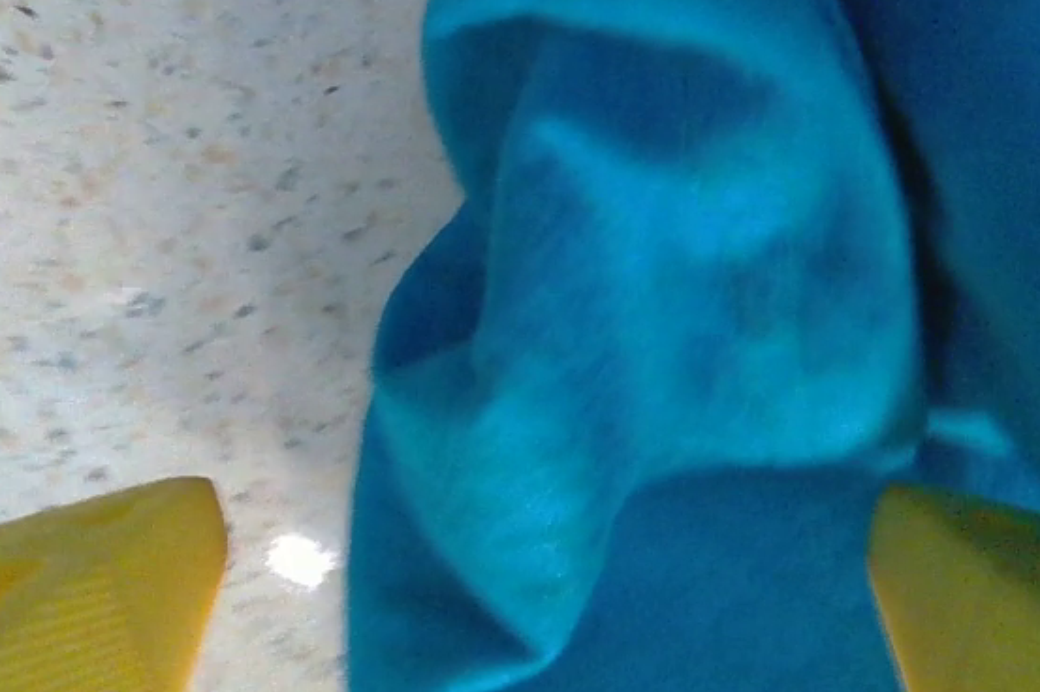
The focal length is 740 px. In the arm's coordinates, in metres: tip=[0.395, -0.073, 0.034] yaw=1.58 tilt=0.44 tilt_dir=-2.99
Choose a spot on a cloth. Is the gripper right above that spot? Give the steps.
Cloth: pixel (781, 76)
Where the gripper would land: (552, 467)
Offset right in the image ≈ 0.026 m
Offset up in the image ≈ 0.054 m
Image right, in the arm's axes = (cos(yaw), sin(yaw)) = (cos(1.58), sin(1.58)) = (-0.009, 1.000)
Image up, in the arm's axes = (-sin(yaw), cos(yaw)) = (-1.000, -0.009)
Move = offset right × image right + offset up × image up = 0.026 × (-0.009, 1.000) + 0.054 × (-1.000, -0.009) = (-0.054, 0.026) m
New position = tip + move = (0.395, -0.073) + (-0.054, 0.026) = (0.341, -0.047) m
Length of the move = √((-0.054)² + 0.026²) = 0.060 m
Lined up (within 0.02 m)? 0.060 ≥ 0.02, so no
